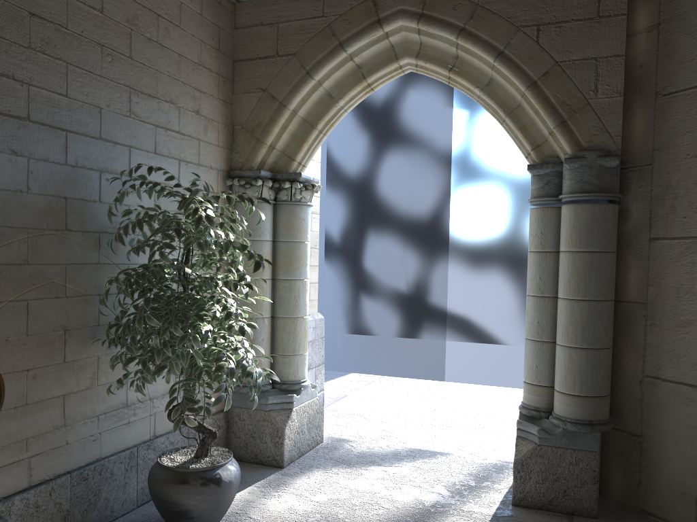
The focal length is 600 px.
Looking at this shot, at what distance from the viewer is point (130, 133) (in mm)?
2790

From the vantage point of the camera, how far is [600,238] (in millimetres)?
2857

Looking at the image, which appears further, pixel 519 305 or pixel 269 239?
pixel 519 305

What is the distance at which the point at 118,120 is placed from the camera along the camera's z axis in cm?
271

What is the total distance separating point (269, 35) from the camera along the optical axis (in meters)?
3.47

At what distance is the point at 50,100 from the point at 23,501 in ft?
5.11

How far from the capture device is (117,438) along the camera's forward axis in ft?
9.15

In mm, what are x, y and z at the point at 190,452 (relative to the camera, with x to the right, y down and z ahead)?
(-730, 758, 2794)

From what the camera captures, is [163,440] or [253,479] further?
[253,479]

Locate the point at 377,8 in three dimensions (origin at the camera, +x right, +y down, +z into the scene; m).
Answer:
(0.16, -1.51, 3.23)

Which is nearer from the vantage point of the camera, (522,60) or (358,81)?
(522,60)

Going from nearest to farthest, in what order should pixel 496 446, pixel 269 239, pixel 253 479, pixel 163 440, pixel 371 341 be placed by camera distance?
pixel 163 440
pixel 253 479
pixel 269 239
pixel 496 446
pixel 371 341

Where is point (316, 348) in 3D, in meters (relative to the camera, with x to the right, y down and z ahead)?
(-0.26, 0.47, 4.78)

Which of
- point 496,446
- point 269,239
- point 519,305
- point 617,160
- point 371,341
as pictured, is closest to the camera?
point 617,160

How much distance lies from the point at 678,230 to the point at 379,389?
11.3 ft

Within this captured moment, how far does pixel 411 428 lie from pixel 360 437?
18.0 inches

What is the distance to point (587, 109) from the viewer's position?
2.88 metres

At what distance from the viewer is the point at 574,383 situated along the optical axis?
9.56ft

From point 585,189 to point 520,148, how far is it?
489mm

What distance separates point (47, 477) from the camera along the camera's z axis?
95.4 inches

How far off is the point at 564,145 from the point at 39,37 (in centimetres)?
234

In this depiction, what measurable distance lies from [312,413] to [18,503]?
1875mm

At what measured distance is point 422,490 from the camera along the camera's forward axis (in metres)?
3.22
